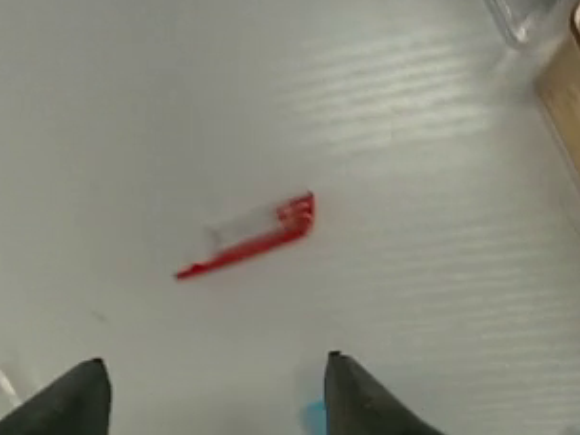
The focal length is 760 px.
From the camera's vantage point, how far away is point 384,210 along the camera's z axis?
9.49 inches

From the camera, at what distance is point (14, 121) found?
258 millimetres

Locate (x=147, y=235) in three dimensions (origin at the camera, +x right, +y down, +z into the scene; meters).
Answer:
(-0.047, 0.006, 0.249)

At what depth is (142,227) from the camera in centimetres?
25.0

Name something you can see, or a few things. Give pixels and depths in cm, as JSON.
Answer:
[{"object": "red pen clip", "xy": [250, 235], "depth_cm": 24.5}]

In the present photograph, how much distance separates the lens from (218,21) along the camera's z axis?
251 mm

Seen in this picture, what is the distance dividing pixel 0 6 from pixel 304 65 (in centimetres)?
10.8

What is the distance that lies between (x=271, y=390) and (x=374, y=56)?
0.111 m

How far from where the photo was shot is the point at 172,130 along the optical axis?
0.251 metres

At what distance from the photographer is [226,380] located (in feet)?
0.798

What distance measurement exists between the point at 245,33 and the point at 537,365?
0.139 meters

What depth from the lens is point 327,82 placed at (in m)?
0.246

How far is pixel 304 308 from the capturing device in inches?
9.53

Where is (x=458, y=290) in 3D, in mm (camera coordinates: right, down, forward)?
(52, 23, 237)

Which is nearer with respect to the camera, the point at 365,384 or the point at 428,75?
the point at 365,384

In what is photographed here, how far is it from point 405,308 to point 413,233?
0.077ft

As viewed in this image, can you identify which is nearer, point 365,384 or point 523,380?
point 365,384
